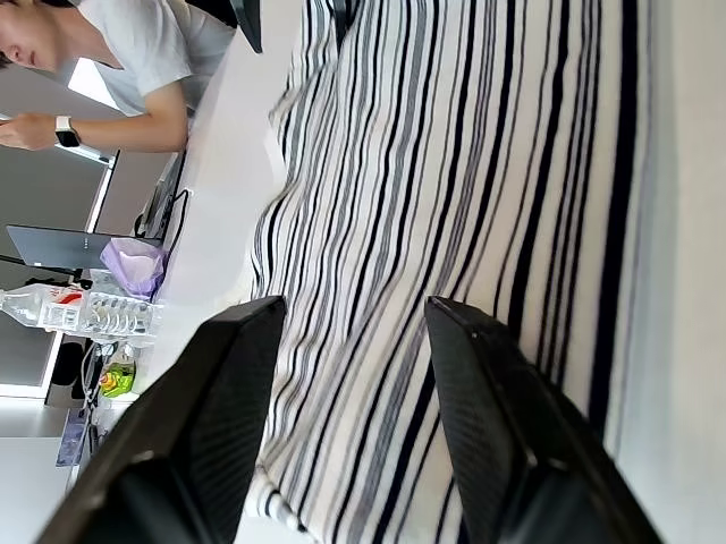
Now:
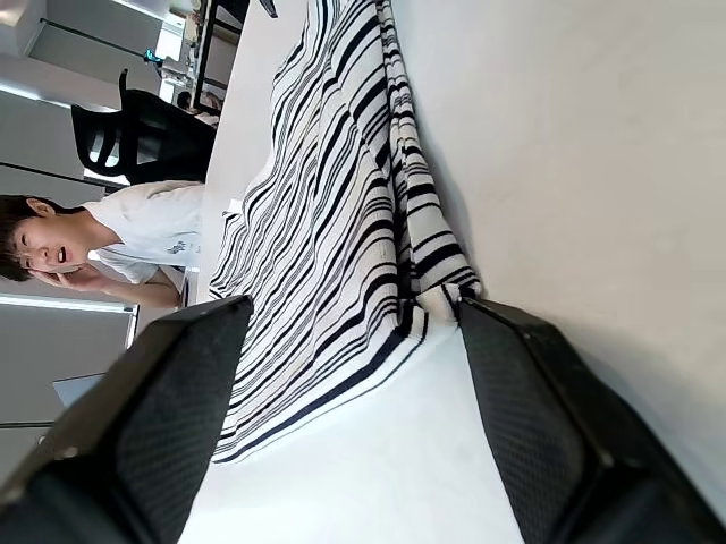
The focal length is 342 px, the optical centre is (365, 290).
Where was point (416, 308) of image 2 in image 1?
moved
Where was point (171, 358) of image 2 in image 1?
on the gripper
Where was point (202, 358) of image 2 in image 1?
on the gripper
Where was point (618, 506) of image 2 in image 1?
on the gripper
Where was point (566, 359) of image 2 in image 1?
on the gripper
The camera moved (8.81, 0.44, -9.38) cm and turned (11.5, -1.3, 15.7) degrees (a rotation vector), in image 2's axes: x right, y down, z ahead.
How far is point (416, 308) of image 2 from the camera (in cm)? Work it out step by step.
Same point in image 1: it moved, so can't triangulate
Depth ≈ 10.0 cm
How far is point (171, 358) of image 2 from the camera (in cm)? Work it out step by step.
Same point in image 1: it moves with the camera, so can't triangulate
Depth ≈ 6.2 cm
